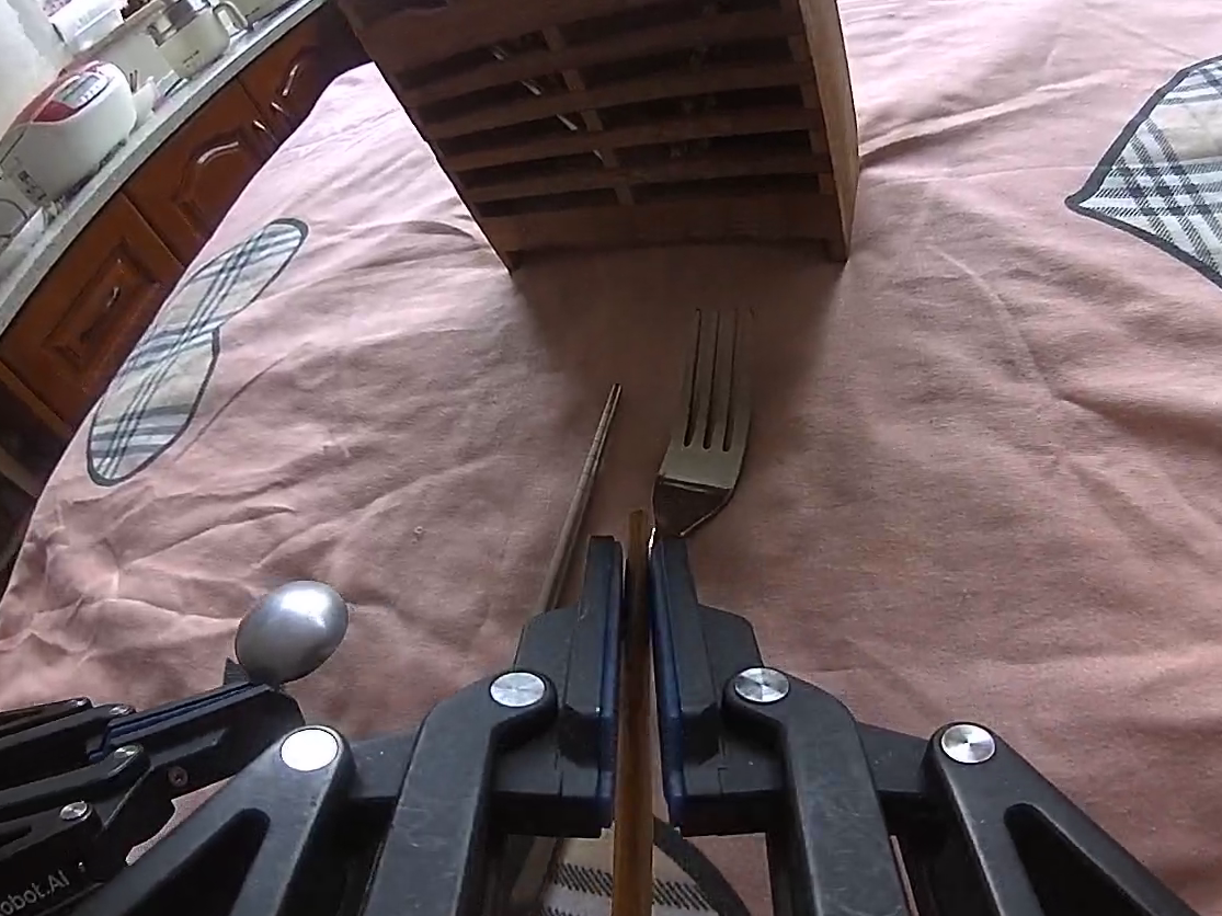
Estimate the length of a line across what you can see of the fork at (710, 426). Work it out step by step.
Physical span: about 1.9 cm
Endpoints: (683, 419), (748, 436)
Span in pixels = sqrt((748 - 683)^2 + (436 - 419)^2) = 67 px
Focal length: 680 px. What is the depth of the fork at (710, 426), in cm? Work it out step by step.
Depth = focal length * physical span / span in pixels = 680 * 1.9 / 67 = 19.3 cm
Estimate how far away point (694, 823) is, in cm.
6.7
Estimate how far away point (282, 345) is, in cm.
29.2
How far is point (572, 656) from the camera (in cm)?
8.7
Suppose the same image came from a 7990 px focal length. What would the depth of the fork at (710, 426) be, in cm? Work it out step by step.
Depth = focal length * physical span / span in pixels = 7990 * 1.9 / 67 = 226.6 cm
